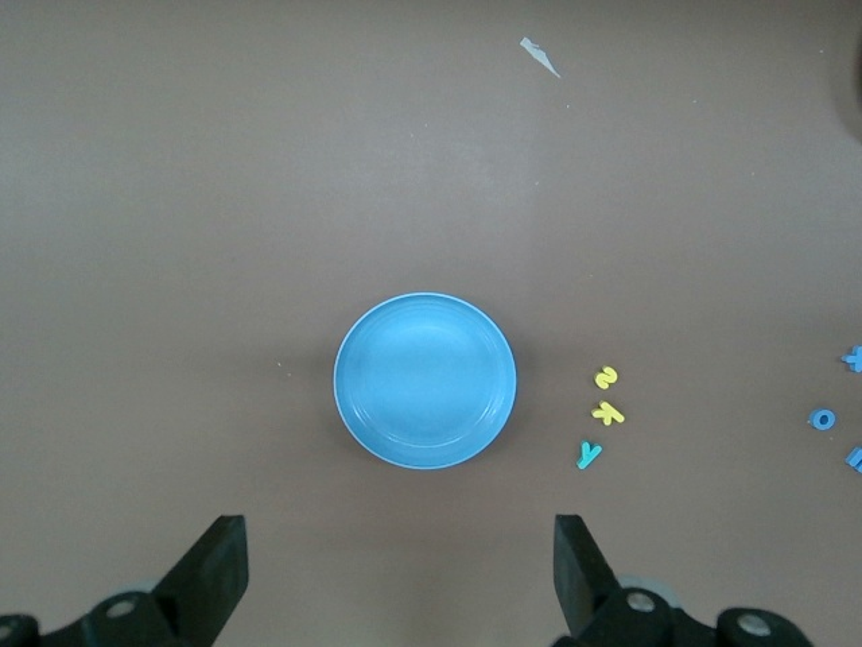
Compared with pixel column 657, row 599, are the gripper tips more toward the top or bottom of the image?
top
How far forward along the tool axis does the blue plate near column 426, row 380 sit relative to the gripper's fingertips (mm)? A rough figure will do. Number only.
419
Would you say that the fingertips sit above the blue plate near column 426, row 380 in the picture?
no
